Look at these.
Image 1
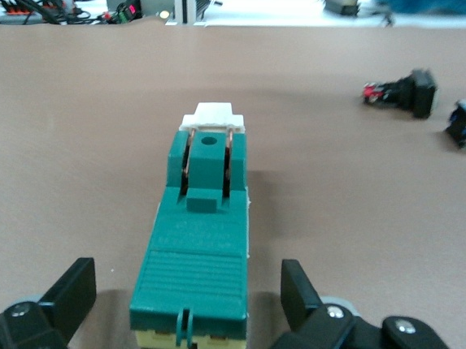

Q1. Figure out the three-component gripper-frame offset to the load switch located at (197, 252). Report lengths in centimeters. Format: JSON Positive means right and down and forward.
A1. {"right_cm": 0.6, "down_cm": -2.5, "forward_cm": -3.0}

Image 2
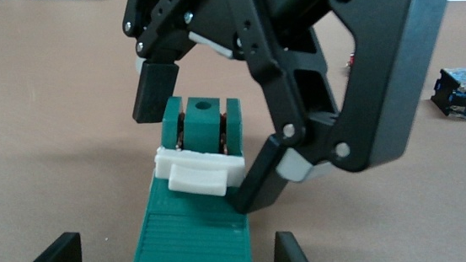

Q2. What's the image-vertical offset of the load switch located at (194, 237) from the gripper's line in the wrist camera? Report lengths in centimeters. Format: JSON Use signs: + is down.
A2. {"down_cm": -2.3}

